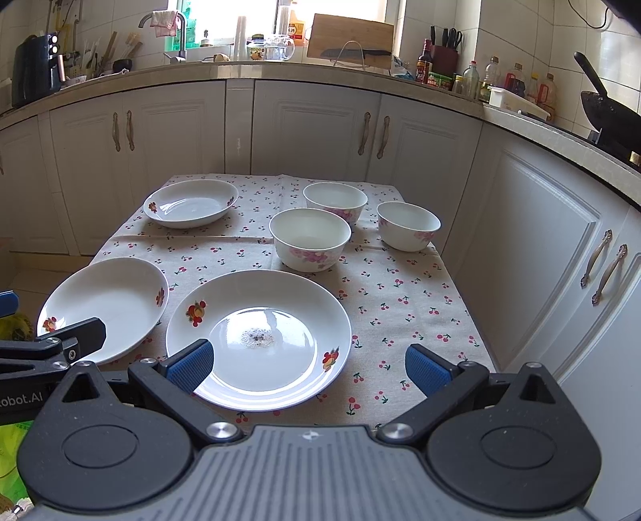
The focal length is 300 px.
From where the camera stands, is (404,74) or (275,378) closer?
(275,378)

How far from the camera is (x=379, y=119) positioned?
81.4 centimetres

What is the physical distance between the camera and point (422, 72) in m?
1.01

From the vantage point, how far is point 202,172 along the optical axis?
0.91 m

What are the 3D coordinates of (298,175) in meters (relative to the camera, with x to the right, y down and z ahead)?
(-0.043, -0.325, 0.934)

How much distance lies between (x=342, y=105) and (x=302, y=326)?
744 millimetres

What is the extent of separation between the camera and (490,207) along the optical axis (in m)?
0.81

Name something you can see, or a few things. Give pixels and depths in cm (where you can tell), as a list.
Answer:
- back bowl (334, 200)
- small table (400, 289): 39.3 cm

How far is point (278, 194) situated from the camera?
0.61 m

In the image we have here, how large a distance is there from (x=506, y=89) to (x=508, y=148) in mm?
464

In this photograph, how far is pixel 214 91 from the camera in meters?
0.74

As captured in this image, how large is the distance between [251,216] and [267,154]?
1.494 ft

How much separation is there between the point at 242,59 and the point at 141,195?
27.84 inches

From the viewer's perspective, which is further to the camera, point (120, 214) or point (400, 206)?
point (120, 214)

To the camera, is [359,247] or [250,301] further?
[359,247]

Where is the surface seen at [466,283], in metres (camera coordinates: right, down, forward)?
(0.550, 0.030, 0.958)

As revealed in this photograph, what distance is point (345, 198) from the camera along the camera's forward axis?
1.753ft

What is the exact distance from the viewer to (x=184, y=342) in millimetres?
270
